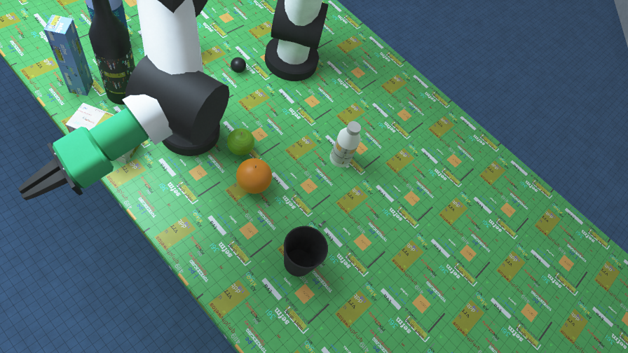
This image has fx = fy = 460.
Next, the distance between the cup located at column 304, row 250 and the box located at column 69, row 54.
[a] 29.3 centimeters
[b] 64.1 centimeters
b
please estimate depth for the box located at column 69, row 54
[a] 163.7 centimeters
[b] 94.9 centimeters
b
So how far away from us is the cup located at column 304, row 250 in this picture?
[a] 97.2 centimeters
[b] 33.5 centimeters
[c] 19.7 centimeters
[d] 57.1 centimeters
a
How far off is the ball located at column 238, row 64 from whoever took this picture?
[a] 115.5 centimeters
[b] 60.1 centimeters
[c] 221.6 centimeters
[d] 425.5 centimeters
a
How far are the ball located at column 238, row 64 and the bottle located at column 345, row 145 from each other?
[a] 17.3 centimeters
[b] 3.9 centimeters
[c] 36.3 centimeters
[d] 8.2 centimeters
c
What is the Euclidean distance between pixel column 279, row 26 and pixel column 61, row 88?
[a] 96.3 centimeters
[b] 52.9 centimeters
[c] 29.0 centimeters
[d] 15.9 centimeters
b
